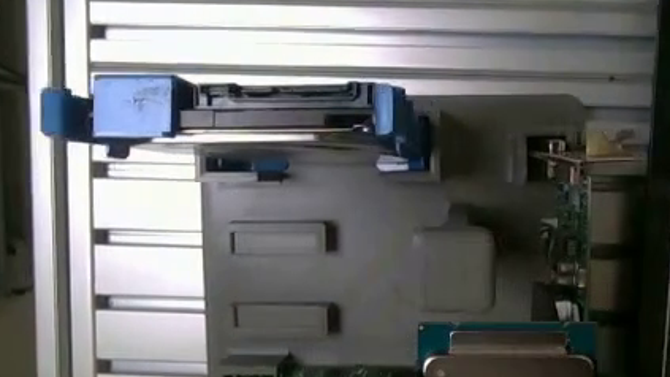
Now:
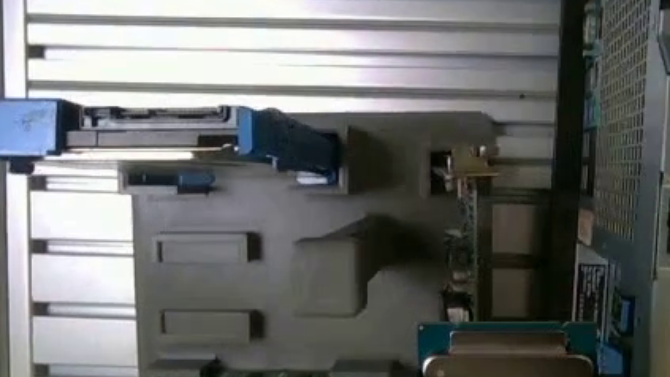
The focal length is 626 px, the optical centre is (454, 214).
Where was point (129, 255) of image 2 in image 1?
[197, 246]
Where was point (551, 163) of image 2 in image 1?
[647, 149]
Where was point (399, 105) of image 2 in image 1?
[483, 87]
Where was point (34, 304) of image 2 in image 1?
[96, 297]
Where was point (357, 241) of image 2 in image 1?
[487, 231]
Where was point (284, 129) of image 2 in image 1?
[408, 109]
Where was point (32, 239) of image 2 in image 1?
[94, 229]
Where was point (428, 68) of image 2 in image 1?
[514, 49]
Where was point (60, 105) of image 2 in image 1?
[175, 82]
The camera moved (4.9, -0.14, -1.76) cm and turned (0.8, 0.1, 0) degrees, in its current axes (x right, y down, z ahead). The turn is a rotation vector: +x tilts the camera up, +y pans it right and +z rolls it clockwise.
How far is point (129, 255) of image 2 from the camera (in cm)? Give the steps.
Same point in image 1: (197, 246)
Lens distortion: small
With the camera's turn undone = (197, 246) rotated by (-0.8, -0.1, 0) degrees = (196, 255)
Parallax in x = 196 - 129 = 67 px
Pixels from centre = 196 - 454 = -258 px
Depth = (focal length * move right - pixels from centre * move ahead) / parallax = (626 * 4.9 - (-258) * (-1.76)) / 67 = (3067.4 - 454.08) / 67 = 2613.32 / 67 = 39.0 cm
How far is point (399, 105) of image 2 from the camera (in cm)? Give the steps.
Same point in image 1: (483, 87)
Lens distortion: small
With the camera's turn undone = (483, 87) rotated by (-0.8, -0.1, 0) degrees = (482, 96)
Parallax in x = 482 - 399 = 83 px
Pixels from centre = 482 - 454 = 28 px
Depth = (focal length * move right - pixels from centre * move ahead) / parallax = (626 * 4.9 - 28 * (-1.76)) / 83 = (3067.4 - (-49.28)) / 83 = 3116.68 / 83 = 37.6 cm
